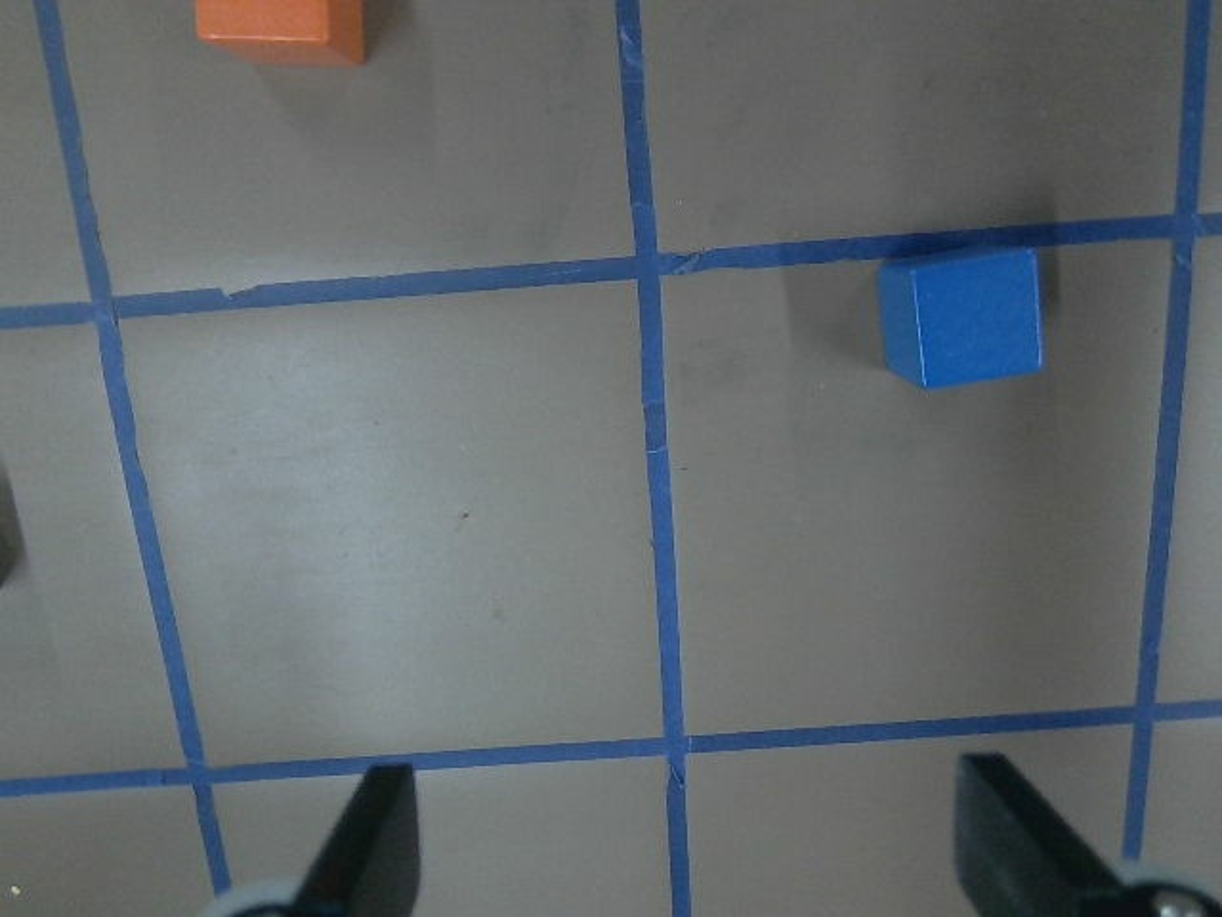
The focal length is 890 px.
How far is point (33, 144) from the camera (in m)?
0.380
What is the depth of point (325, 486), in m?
0.416
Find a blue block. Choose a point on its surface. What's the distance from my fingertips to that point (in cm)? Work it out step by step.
Where the fingertips would meet: pixel (680, 778), depth ≈ 16.0 cm
Blue block: pixel (961, 310), depth ≈ 34.6 cm
Forward = object depth - fingertip depth = 34.6 - 16.0 = 18.6 cm
Right of the fingertips ≈ 12.3 cm
Down from the fingertips ≈ -11.5 cm
Distance = √(forward² + right² + down²) = √(18.6² + 12.3² + (-11.5)²) = 25.1 cm
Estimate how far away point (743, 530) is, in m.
0.420
